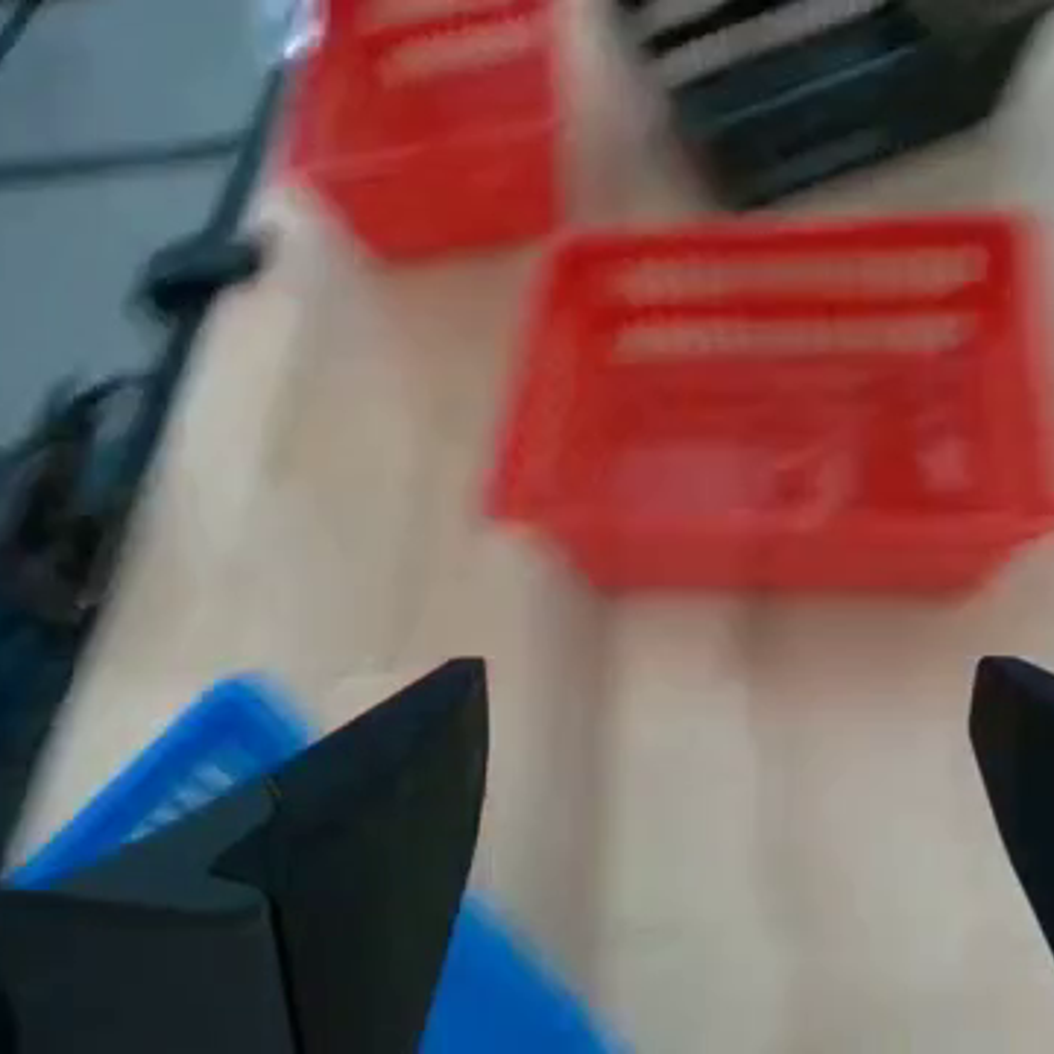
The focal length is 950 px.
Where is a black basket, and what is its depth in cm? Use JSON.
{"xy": [885, 83], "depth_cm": 34.4}
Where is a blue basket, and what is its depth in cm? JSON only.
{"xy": [235, 736], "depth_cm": 24.1}
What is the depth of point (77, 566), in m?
0.323
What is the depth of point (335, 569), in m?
0.330
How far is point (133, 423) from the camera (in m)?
0.389
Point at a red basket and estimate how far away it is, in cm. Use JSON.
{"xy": [783, 434], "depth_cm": 32.2}
